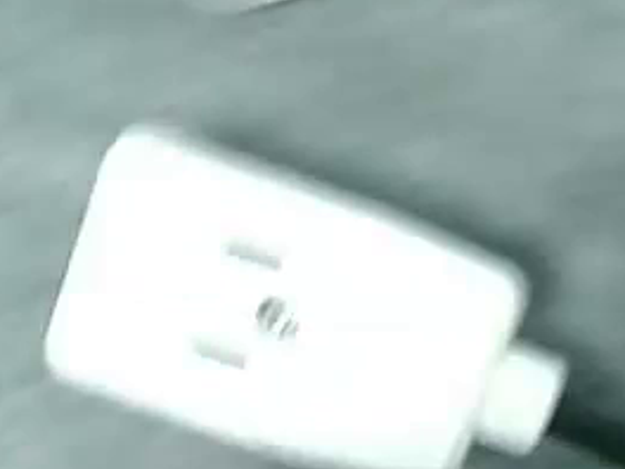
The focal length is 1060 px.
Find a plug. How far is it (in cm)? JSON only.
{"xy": [242, 302], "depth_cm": 11.5}
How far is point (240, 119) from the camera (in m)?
0.133
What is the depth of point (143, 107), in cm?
13.3
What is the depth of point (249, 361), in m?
0.115
